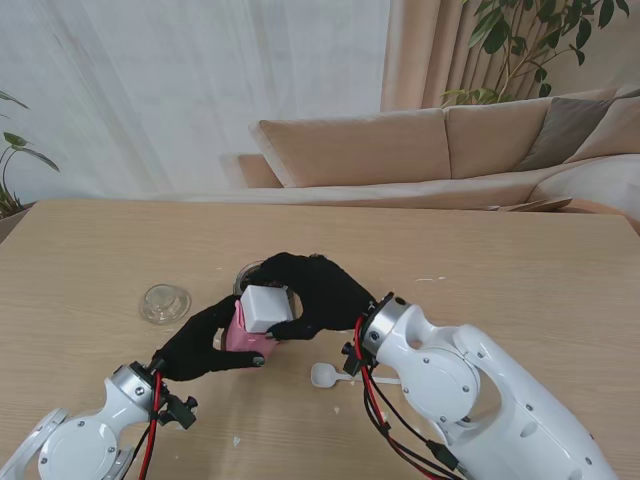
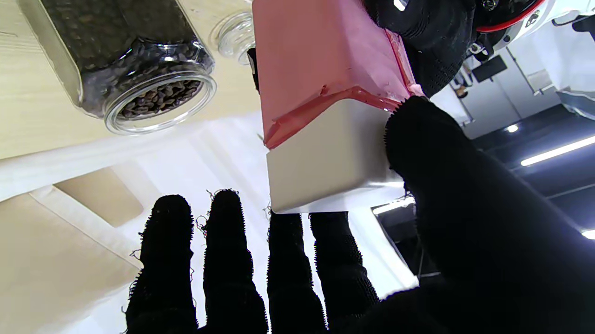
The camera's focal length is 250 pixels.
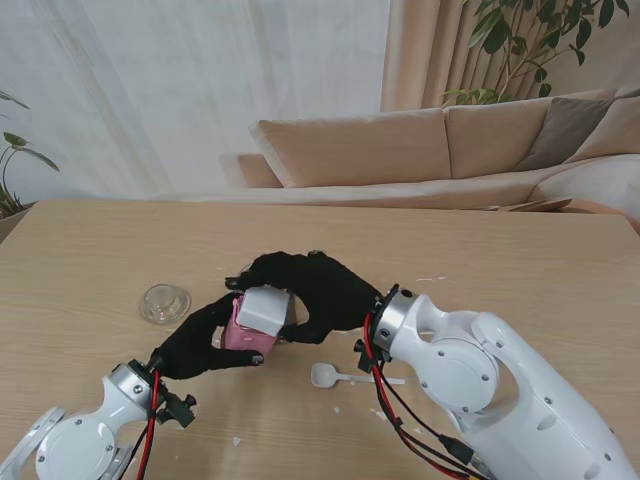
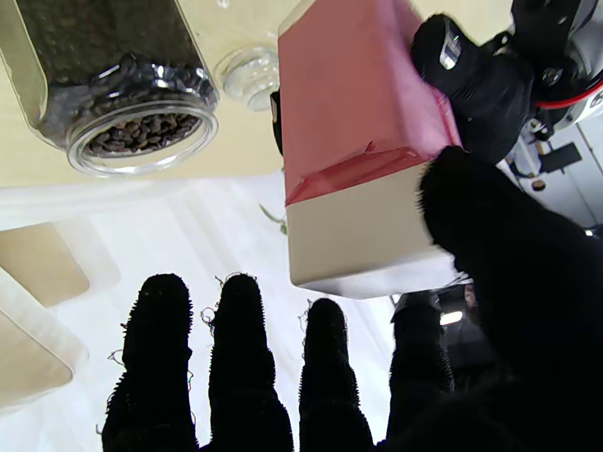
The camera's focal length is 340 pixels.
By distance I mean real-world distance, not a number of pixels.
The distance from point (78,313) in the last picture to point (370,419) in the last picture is 709 mm.
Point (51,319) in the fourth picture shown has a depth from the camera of 452 mm.
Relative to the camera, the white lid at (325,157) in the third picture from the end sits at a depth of 94 mm.
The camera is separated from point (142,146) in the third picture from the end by 571 mm.
